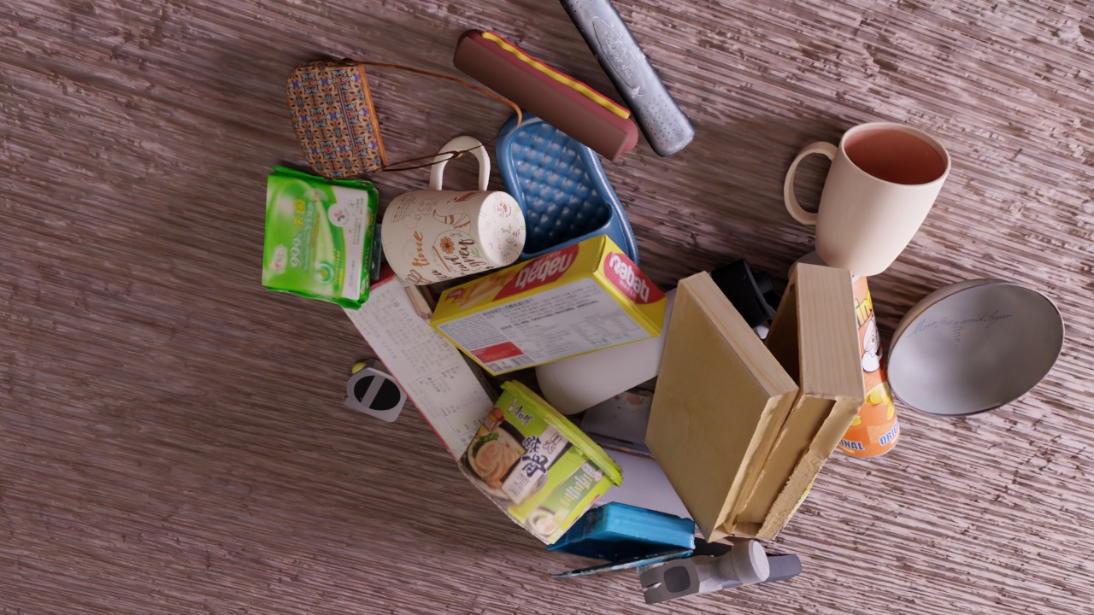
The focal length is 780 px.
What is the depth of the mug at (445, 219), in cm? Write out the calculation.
Edge pixels: (393, 271), (515, 200)
Real span ≈ 11.7 cm
Apparent span = sqrt((515 - 393)^2 + (271 - 200)^2) = 141 px
Depth = focal length * real span / apparent span = 780 * 11.7 / 141 = 64.7 cm
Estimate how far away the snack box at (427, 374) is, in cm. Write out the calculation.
Edge pixels: (371, 286), (477, 429)
Real span ≈ 17.8 cm
Apparent span = sqrt((477 - 371)^2 + (429 - 286)^2) = 178 px
Depth = focal length * real span / apparent span = 780 * 17.8 / 178 = 78.0 cm
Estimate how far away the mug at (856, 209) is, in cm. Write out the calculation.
Edge pixels: (919, 129), (828, 265)
Real span ≈ 13.2 cm
Apparent span = sqrt((919 - 828)^2 + (265 - 129)^2) = 164 px
Depth = focal length * real span / apparent span = 780 * 13.2 / 164 = 62.8 cm
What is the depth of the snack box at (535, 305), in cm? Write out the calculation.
Edge pixels: (438, 332), (649, 279)
Real span ≈ 18.8 cm
Apparent span = sqrt((649 - 438)^2 + (332 - 279)^2) = 218 px
Depth = focal length * real span / apparent span = 780 * 18.8 / 218 = 67.3 cm
